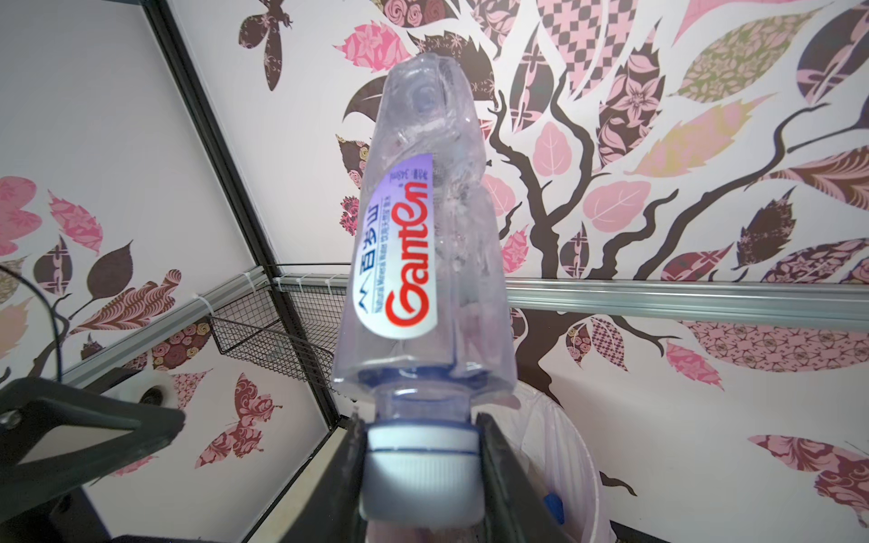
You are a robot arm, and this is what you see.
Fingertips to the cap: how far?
2.1 cm
